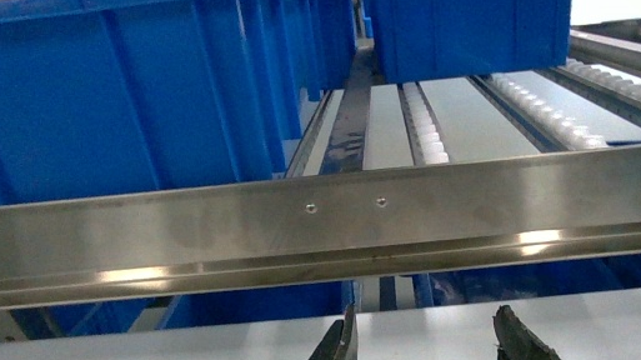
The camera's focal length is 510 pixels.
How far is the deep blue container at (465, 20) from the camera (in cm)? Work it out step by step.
Real span ≈ 32.3 cm
Opposite edges: (373, 30), (569, 10)
Span in pixels = sqrt((569 - 373)^2 + (30 - 10)^2) = 197 px
Distance from the camera = focal length * real span / span in pixels = 510 * 32.3 / 197 = 83.6 cm
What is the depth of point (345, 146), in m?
0.47
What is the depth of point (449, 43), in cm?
84.8
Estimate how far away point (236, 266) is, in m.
0.43
